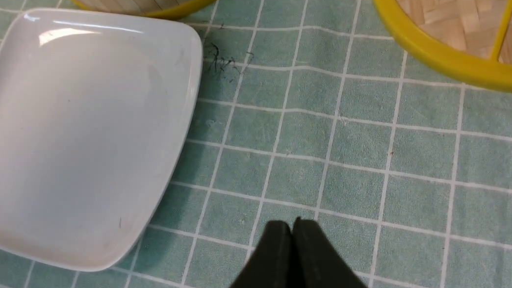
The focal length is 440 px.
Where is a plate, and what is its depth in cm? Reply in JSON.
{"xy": [67, 149], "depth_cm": 43.3}
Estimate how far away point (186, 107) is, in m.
0.40
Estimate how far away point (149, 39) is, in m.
0.44
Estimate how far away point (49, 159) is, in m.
0.43
